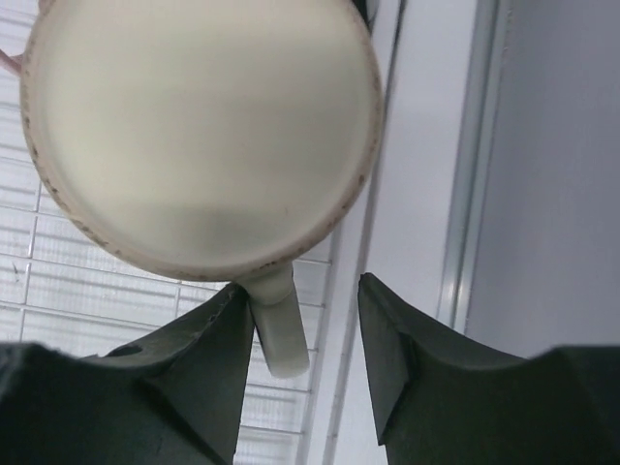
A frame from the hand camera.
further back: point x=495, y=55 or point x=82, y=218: Point x=495, y=55.
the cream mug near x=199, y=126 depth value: 0.102 meters.
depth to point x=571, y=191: 0.214 meters.
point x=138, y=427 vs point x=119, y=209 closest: Point x=138, y=427.
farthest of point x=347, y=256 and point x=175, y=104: Point x=347, y=256.
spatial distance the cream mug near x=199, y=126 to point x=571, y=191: 0.212 meters.
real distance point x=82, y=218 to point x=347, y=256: 0.187 meters.
